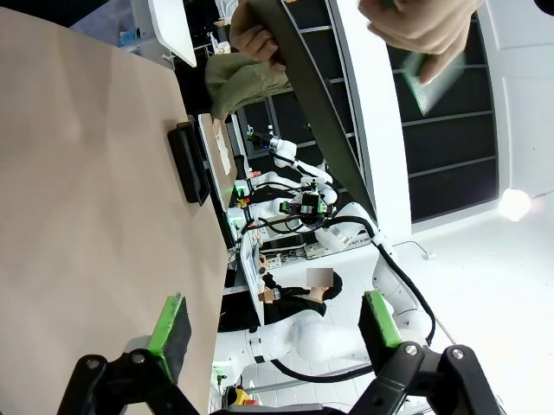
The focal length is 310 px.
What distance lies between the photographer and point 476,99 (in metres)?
4.662

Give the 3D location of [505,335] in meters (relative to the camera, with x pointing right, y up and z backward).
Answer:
(2.587, -1.396, -2.666)

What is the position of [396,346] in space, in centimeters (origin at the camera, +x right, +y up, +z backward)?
(4.6, -5.2, -10.7)

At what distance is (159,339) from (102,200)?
270 millimetres

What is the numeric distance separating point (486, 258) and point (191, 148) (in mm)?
4740

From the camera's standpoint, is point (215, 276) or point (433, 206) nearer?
point (215, 276)

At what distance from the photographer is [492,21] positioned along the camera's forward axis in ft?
12.732

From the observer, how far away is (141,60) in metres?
0.522

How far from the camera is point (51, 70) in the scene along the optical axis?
0.780 ft

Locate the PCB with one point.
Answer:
(426, 96)

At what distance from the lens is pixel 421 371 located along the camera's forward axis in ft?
0.310

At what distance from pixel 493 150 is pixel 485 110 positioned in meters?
0.810

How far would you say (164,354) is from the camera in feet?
0.337

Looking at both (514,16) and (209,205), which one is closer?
(209,205)

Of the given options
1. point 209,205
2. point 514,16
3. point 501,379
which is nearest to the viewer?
point 209,205

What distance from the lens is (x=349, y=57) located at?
414.6 centimetres

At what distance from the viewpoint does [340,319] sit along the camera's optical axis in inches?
148.81

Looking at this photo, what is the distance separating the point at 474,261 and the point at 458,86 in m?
3.025
